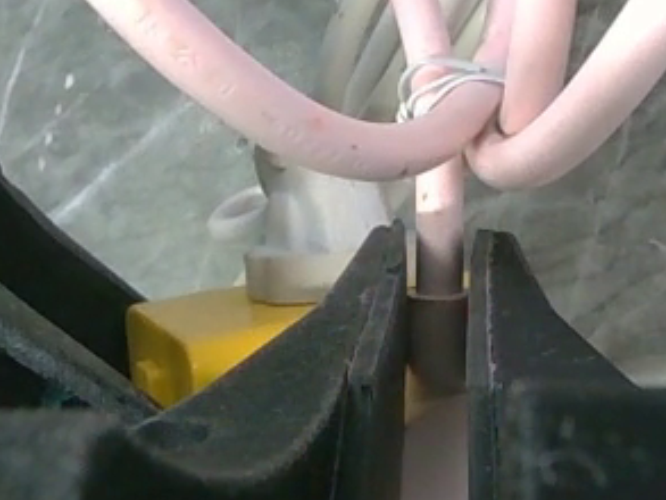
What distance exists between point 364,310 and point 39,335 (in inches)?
1.74

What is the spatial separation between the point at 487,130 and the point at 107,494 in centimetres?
9.4

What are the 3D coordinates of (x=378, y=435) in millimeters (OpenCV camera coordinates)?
(5, 19, 104)

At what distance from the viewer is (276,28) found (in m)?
0.33

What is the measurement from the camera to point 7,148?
1.188 feet

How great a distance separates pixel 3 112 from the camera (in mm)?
365

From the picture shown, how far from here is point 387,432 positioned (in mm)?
119

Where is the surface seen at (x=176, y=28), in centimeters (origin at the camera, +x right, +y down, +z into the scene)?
(-1.6, -2.3, 10.3)

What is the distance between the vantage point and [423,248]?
0.13 meters

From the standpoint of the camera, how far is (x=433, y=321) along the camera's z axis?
133 mm

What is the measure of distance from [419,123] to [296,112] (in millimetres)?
19

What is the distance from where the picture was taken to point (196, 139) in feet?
1.09

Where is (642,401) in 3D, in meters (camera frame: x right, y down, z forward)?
(0.011, 0.005, 0.034)

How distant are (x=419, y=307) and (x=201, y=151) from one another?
8.27 inches

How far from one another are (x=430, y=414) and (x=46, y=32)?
0.27 metres

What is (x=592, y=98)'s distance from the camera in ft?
0.36

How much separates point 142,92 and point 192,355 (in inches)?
7.92

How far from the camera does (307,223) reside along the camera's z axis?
0.17 m
